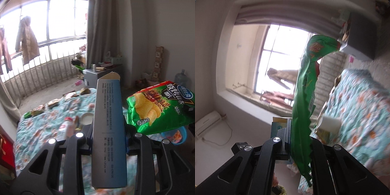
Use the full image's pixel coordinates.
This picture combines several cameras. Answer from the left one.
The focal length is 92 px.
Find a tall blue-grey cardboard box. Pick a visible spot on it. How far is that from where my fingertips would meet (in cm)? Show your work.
Where the fingertips would meet: at (109, 119), depth ≈ 13.1 cm
Tall blue-grey cardboard box: at (109, 102), depth ≈ 10.3 cm
Ahead = object depth - fingertip depth = 10.3 - 13.1 = -2.8 cm
Right of the fingertips ≈ 0.0 cm
Down from the fingertips ≈ -2.7 cm
Straight-line distance = √(ahead² + right² + down²) = √((-2.8)² + 0.0² + (-2.7)²) = 3.9 cm
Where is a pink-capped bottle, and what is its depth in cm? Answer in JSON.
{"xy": [68, 126], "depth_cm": 29.0}
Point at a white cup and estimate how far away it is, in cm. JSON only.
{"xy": [86, 118], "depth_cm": 27.8}
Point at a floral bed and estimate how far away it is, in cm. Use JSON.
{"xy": [46, 123], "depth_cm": 35.2}
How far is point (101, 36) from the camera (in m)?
1.29
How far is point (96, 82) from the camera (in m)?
1.26
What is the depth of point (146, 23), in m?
1.32
